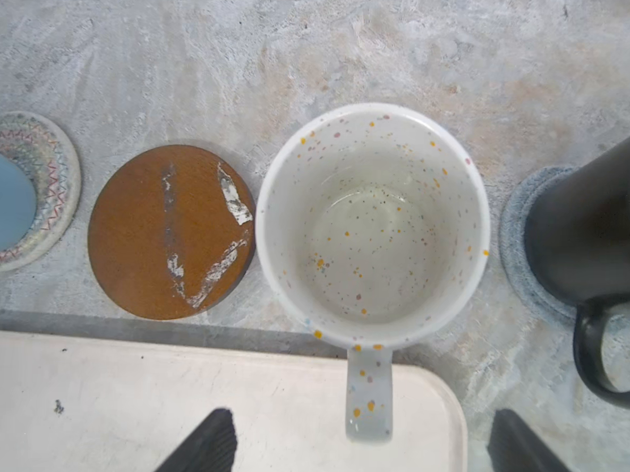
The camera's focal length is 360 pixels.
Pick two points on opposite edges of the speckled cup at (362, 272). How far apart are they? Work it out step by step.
Actual span: about 8.3 cm
Opposite edges: (288, 311), (488, 208)
Apparent span = sqrt((488 - 288)^2 + (311 - 208)^2) = 225 px
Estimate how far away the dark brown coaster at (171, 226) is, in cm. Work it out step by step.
Actual span: about 10.8 cm
Opposite edges: (171, 145), (171, 319)
Apparent span = 319 - 145 = 174 px
Distance from the camera = focal length * actual span / apparent span = 360 * 10.8 / 174 = 22.3 cm
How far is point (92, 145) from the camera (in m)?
0.258
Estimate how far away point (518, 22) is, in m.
0.267
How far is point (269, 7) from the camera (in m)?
0.275
